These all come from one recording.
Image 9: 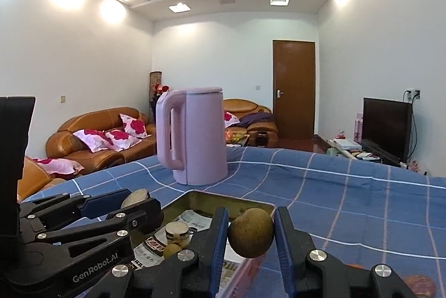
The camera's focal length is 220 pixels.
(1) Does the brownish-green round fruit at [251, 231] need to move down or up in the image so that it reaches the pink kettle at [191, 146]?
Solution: Up
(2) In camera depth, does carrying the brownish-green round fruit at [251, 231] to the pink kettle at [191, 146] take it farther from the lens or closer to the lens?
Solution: Farther
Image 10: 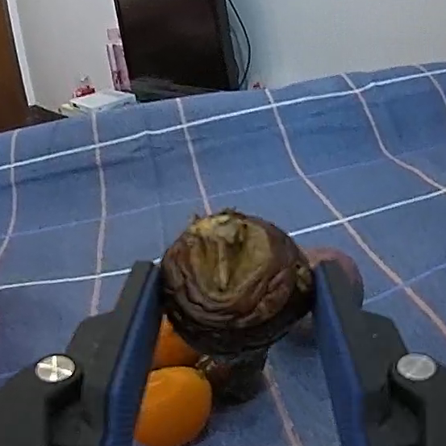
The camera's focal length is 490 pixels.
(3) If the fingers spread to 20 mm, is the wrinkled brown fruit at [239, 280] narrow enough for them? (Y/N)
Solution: N
